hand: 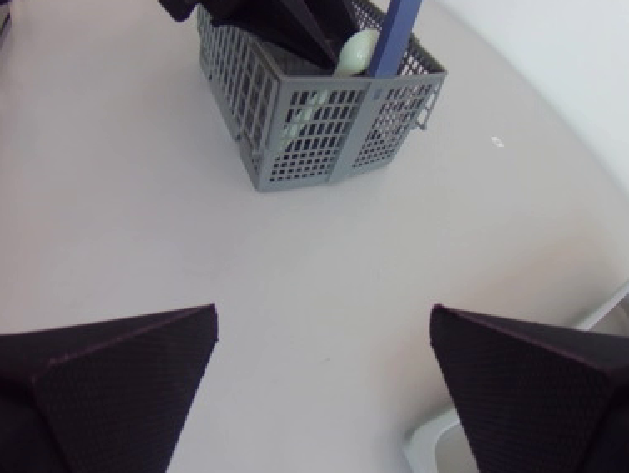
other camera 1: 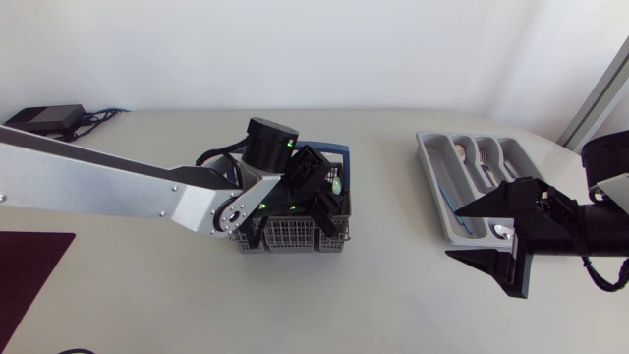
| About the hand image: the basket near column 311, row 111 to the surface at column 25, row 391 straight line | 9.3 inches |
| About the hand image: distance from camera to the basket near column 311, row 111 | 9.7 inches |
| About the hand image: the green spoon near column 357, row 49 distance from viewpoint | 8.9 inches |
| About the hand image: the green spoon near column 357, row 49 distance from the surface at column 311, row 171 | 4.4 inches |
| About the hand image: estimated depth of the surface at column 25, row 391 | 1.5 inches |
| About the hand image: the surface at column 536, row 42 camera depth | 22.9 inches |
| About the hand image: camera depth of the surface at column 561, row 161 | 19.1 inches |
